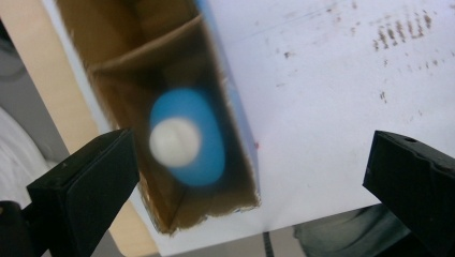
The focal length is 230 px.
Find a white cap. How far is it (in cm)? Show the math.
Pixel: (174, 141)
Opposite edges: (149, 142), (201, 142)
Span in the image = 201 - 149 = 52 px
Physical span ~ 3.3 cm
Distance from the camera = focal length * physical span / span in the image = 230 * 3.3 / 52 = 14.6 cm
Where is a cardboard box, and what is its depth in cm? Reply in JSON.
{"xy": [141, 39], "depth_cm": 30.4}
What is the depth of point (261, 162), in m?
0.355
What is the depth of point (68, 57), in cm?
35.1
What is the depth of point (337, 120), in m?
0.333
